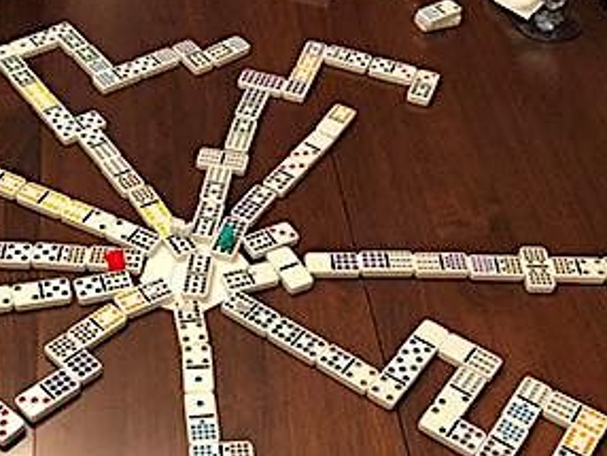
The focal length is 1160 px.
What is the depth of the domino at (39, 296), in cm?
121.0
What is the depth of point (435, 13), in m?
1.613
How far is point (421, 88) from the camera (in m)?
1.496
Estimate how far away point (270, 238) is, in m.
1.282
